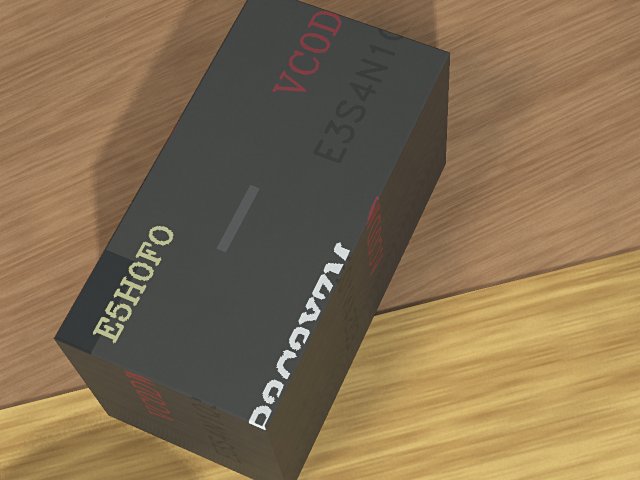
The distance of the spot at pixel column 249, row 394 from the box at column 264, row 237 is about 4.9 cm.
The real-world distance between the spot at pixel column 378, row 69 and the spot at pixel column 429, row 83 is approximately 1.7 cm.
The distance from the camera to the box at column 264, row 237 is 38.5 cm.
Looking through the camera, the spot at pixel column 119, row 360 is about 37.2 cm away.
